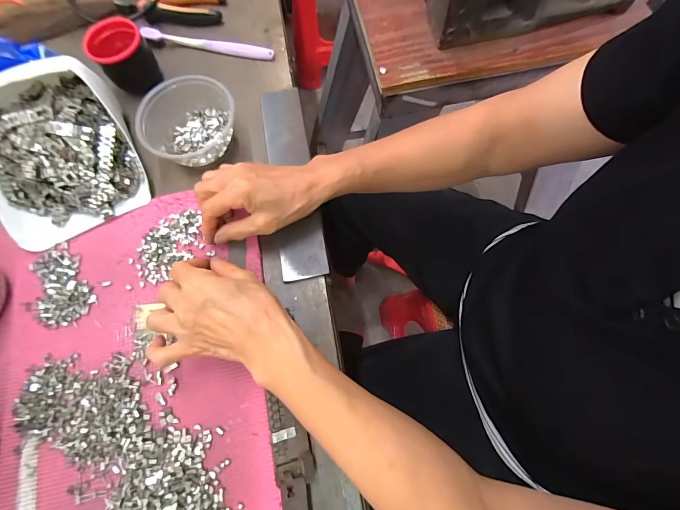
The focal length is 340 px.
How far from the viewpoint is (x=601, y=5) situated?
18.58 inches

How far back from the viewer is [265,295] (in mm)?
280

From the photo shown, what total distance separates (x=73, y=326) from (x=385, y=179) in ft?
1.16

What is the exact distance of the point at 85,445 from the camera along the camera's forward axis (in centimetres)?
30.6

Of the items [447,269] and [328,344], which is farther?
[447,269]

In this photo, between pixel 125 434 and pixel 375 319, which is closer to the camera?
pixel 125 434

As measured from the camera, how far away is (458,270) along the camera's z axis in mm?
594

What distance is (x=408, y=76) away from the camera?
18.84 inches

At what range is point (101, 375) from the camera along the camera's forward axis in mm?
325

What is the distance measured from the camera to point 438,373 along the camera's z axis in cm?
50.9

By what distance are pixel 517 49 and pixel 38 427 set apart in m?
0.71

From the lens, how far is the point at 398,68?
0.48 metres

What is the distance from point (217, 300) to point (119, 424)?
0.16m

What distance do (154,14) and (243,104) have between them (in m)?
0.19

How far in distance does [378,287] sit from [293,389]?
2.605ft

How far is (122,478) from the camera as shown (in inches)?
11.68

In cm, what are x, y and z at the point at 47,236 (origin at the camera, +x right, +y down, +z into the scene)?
(-32.2, -2.0, 37.2)

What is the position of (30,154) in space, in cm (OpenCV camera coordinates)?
(-32.3, -10.5, 35.3)

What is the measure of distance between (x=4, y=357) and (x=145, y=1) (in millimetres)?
477

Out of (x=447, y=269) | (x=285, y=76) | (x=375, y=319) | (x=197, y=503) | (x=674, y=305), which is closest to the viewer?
(x=674, y=305)

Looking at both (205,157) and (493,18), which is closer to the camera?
(205,157)

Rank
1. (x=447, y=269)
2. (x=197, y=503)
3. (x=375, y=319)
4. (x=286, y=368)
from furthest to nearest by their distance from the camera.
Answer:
(x=375, y=319) → (x=447, y=269) → (x=197, y=503) → (x=286, y=368)

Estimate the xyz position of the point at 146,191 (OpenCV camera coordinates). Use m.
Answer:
(-0.221, -0.072, 0.387)
